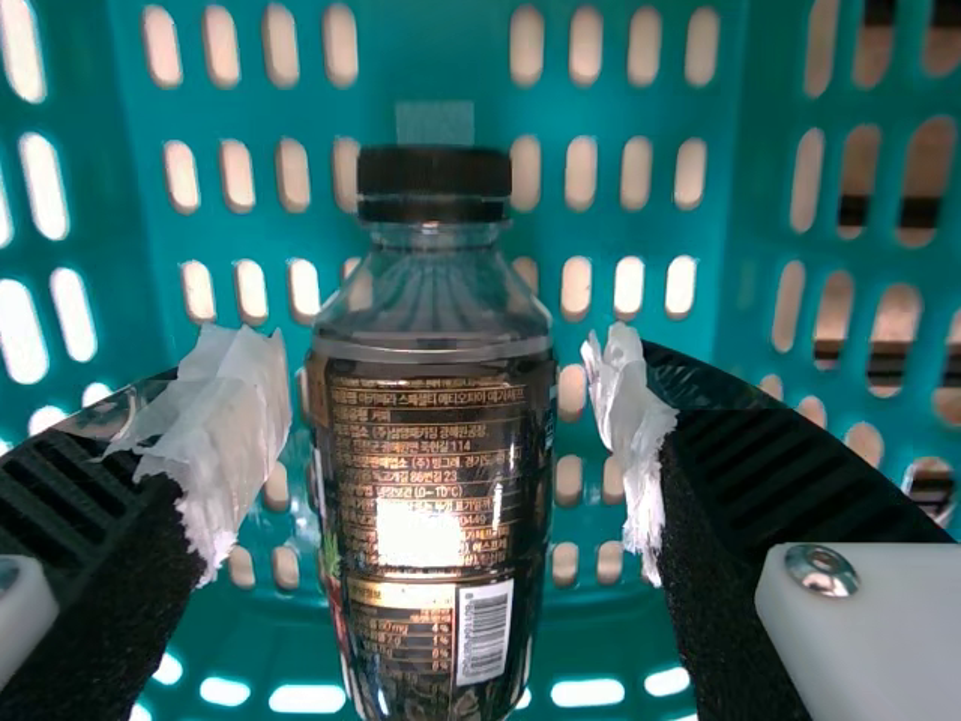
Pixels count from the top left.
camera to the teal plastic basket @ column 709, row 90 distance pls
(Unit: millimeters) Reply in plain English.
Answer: In this image, the depth of the teal plastic basket @ column 709, row 90 is roughly 179 mm.
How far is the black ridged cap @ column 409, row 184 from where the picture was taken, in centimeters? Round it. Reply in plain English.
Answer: Relative to the camera, the black ridged cap @ column 409, row 184 sits at a depth of 14 cm.
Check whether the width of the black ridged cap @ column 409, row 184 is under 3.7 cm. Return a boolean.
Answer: true
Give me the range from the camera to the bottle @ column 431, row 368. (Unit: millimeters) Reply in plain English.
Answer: The bottle @ column 431, row 368 appears at a camera distance of 131 mm.
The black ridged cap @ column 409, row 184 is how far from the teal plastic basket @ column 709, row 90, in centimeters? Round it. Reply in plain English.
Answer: Between the teal plastic basket @ column 709, row 90 and the black ridged cap @ column 409, row 184, the distance is 11 cm.
